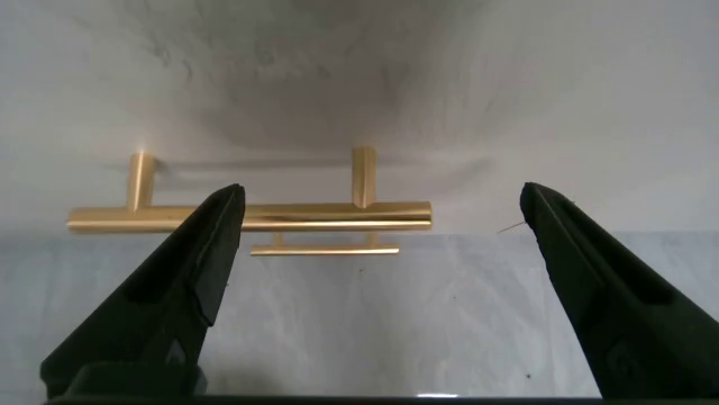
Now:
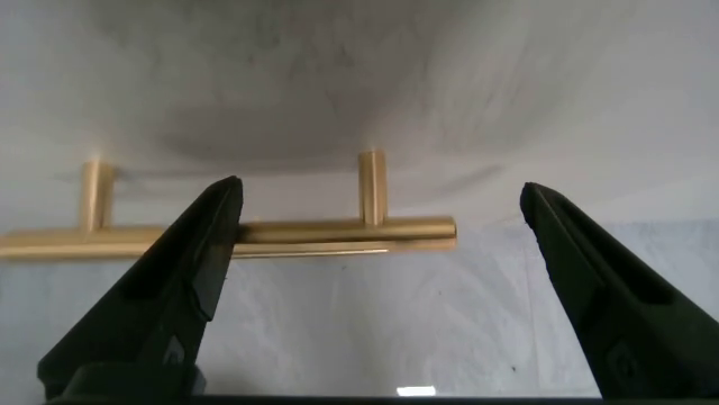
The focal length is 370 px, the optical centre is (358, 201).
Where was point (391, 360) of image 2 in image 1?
[405, 362]
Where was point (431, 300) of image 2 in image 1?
[446, 305]
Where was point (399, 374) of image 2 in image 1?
[413, 375]
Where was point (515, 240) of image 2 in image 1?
[530, 247]
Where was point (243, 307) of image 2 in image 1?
[264, 305]
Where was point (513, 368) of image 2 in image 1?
[528, 376]
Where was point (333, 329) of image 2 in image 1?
[349, 329]
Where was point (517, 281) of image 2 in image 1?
[532, 289]
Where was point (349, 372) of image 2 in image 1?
[364, 372]
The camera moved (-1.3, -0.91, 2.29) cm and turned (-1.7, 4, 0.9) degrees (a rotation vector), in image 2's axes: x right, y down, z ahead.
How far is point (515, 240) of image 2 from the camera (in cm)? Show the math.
Match in image 1: (530, 247)
Lens distortion: small
Corrected for the turn = (530, 247) rotated by (1.7, -4, -0.9) degrees = (500, 232)
Parallax in x = 500 − 515 = -15 px
Pixels from centre = 500 − 358 = 142 px
Depth = (focal length × move right − pixels from centre × move ahead) / parallax = (370 × (-1.3) − 142 × 2.29) / (-15) = (-481 − 325.18) / (-15) = -806.18 / (-15) = 53.7 cm
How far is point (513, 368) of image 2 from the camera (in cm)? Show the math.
Match in image 1: (528, 376)
Lens distortion: small
Corrected for the turn = (528, 376) rotated by (1.7, -4, -0.9) degrees = (498, 356)
Parallax in x = 498 − 513 = -15 px
Pixels from centre = 498 − 358 = 140 px
Depth = (focal length × move right − pixels from centre × move ahead) / parallax = (370 × (-1.3) − 140 × 2.29) / (-15) = (-481 − 320.6) / (-15) = -801.6 / (-15) = 53.4 cm
